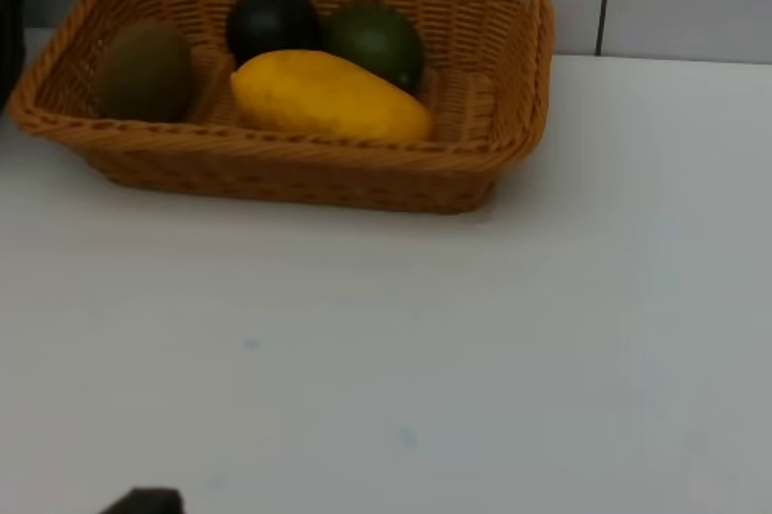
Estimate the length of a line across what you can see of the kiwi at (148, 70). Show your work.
Real size: about 5.6 cm
Edges: (96, 70), (193, 70)
Size in pixels = 193 - 96 = 97 px
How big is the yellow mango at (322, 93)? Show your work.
Real size: about 11.2 cm
Edges: (231, 84), (419, 103)
Size in pixels = sqrt((419 - 231)^2 + (103 - 84)^2) = 189 px
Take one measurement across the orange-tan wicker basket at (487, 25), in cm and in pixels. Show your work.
Real size: about 29.6 cm
Edges: (32, 65), (547, 99)
Size in pixels = sqrt((547 - 32)^2 + (99 - 65)^2) = 516 px
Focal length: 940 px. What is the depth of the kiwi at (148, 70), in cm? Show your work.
Depth = focal length * real size / size in pixels = 940 * 5.6 / 97 = 54.3 cm
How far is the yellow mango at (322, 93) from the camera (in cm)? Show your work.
Depth = focal length * real size / size in pixels = 940 * 11.2 / 189 = 55.7 cm
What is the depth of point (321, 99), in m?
0.535
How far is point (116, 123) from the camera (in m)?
0.519
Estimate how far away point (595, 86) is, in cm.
66.1
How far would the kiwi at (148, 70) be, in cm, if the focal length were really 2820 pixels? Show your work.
Depth = focal length * real size / size in pixels = 2820 * 5.6 / 97 = 162.8 cm
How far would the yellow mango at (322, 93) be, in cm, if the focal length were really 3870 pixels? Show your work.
Depth = focal length * real size / size in pixels = 3870 * 11.2 / 189 = 229.3 cm
